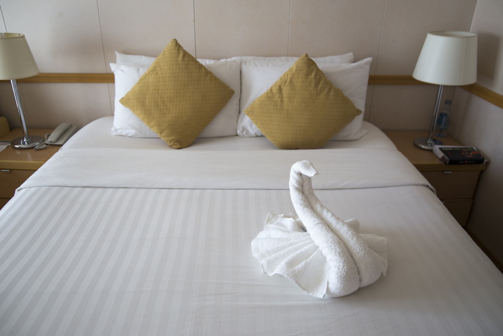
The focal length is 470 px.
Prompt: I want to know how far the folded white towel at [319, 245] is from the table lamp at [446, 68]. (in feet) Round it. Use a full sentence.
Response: From the folded white towel at [319, 245] to the table lamp at [446, 68] it is 4 feet.

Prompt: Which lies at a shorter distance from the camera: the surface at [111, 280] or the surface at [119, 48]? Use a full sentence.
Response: The surface at [111, 280] and the surface at [119, 48] differ in depth, and the closer of them is the surface at [111, 280].

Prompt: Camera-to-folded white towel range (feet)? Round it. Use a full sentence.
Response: From the viewpoint of this photo, the folded white towel is 5 feet away.

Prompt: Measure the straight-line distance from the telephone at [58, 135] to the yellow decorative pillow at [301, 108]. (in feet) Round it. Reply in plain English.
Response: Straight-line distance, the telephone at [58, 135] to the yellow decorative pillow at [301, 108]: 4 feet.

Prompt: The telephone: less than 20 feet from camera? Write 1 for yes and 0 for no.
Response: 1

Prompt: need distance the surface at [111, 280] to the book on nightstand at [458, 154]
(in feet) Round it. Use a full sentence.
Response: Going straight from the surface at [111, 280] to the book on nightstand at [458, 154] covers 6 feet.

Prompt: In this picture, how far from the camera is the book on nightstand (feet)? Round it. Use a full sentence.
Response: Relative to the camera, the book on nightstand sits at a depth of 8 feet.

